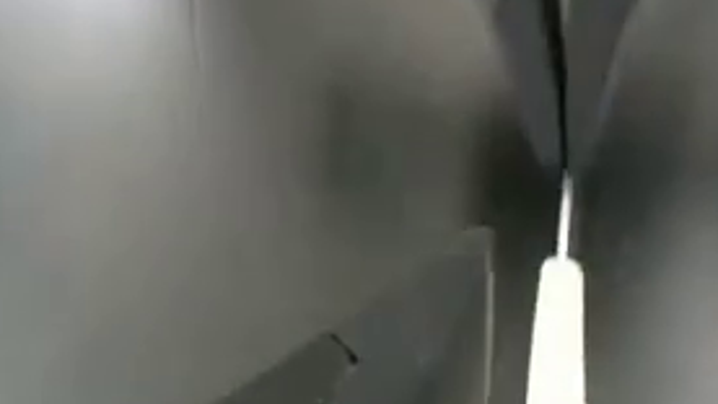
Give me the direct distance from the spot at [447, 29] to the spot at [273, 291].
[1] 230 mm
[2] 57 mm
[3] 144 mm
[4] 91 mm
[4]
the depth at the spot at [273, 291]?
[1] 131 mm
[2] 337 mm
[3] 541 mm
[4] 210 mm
[4]
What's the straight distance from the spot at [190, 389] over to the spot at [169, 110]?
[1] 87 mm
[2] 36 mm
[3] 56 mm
[1]
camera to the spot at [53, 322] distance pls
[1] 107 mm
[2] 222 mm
[2]
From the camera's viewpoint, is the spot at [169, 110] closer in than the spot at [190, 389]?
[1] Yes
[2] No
[2]
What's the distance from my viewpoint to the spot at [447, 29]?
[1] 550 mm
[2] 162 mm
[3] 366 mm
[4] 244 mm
[4]
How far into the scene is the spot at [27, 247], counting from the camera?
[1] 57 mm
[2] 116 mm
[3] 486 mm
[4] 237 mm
[4]
